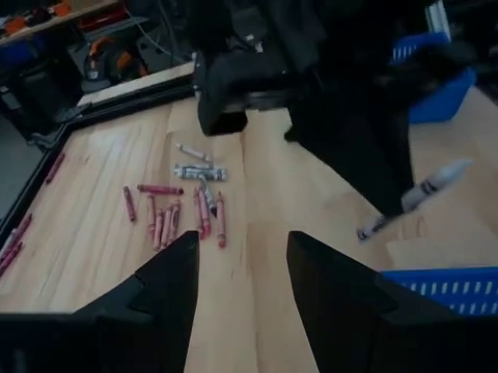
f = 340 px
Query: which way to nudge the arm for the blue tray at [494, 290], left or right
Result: right
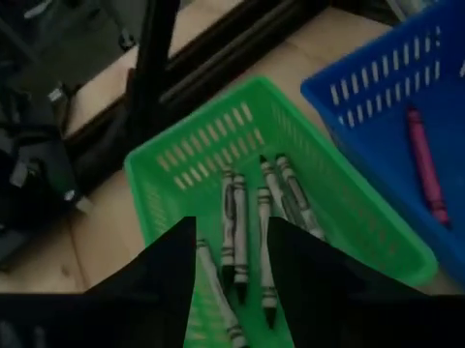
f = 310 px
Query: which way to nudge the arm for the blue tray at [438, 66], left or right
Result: right
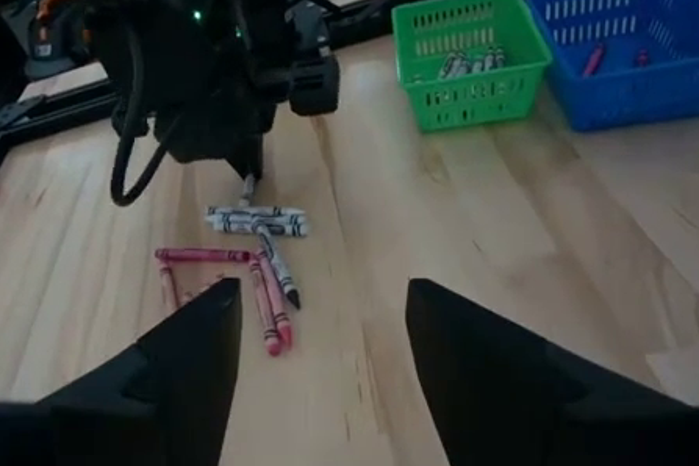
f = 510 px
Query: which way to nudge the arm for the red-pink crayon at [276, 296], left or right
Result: left
